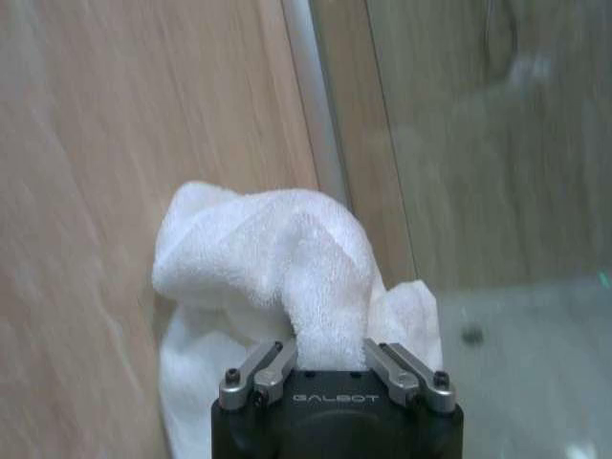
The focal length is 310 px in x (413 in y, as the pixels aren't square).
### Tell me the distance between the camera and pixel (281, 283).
about 18.3 centimetres

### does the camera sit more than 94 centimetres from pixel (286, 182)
no

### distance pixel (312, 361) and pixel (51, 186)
about 15.7 centimetres

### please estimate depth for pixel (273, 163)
about 37.6 centimetres

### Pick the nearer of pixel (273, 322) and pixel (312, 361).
pixel (312, 361)

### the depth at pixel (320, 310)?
about 16.9 centimetres

